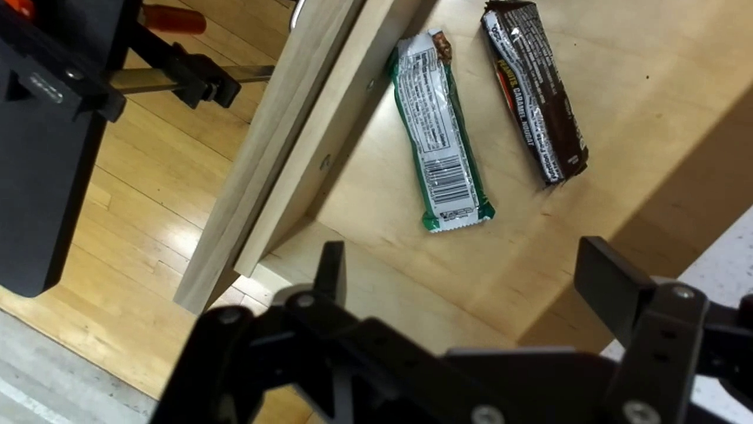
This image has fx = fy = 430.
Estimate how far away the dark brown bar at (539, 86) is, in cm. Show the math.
Physical size ≈ 3.6 cm
Endpoints: (506, 98), (560, 79)
Size in pixels = sqrt((560 - 506)^2 + (98 - 79)^2) = 57 px
Distance = focal length * physical size / size in pixels = 430 * 3.6 / 57 = 27.2 cm
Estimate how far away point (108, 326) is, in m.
1.387
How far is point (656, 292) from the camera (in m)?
0.120
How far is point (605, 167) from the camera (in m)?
0.299
